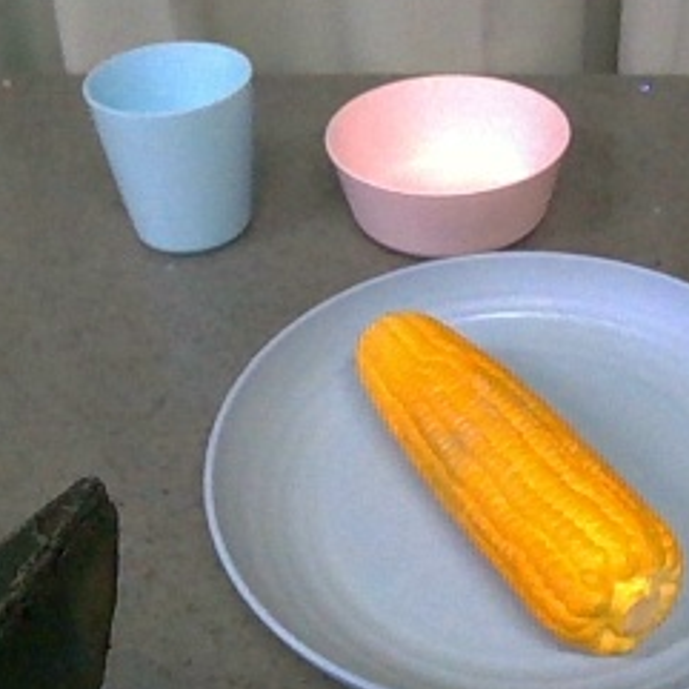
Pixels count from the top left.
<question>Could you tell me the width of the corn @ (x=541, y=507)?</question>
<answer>4.9 cm</answer>
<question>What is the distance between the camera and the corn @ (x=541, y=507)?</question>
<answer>35.5 cm</answer>
